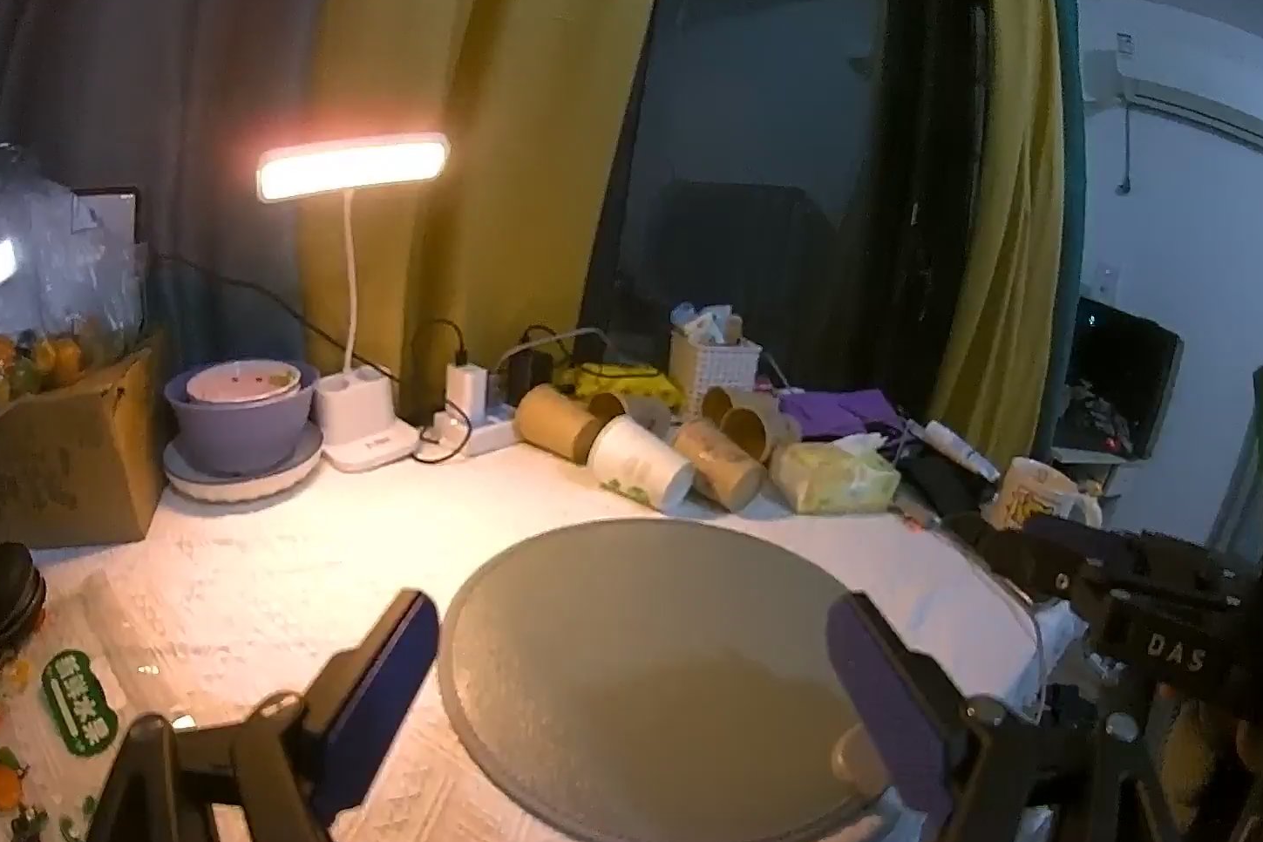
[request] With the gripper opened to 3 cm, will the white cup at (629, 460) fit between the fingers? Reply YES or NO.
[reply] NO
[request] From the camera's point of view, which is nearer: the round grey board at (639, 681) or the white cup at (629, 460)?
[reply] the round grey board
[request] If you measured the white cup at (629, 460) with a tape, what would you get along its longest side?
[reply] 9.8 cm
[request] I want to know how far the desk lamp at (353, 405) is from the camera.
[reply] 49.7 cm
